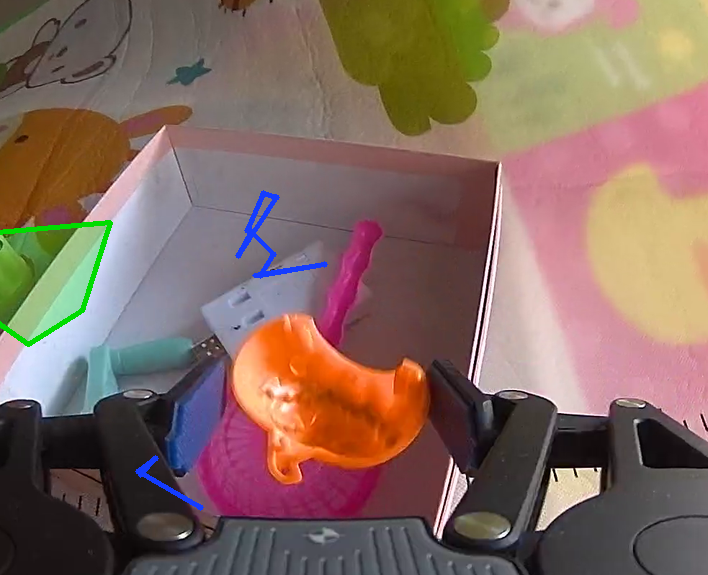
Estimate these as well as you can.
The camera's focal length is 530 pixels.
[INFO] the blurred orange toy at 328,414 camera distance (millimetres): 127
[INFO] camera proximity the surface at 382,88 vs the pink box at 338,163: pink box at 338,163
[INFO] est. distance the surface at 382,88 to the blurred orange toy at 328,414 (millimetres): 326
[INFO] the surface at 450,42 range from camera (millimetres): 373
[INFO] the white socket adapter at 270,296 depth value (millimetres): 272
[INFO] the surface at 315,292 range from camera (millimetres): 272
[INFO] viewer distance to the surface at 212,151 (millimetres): 301
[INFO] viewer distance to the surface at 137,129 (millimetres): 414
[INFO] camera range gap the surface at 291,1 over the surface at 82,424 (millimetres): 356
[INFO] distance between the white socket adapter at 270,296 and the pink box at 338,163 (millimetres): 79
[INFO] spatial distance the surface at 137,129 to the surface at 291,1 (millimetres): 183
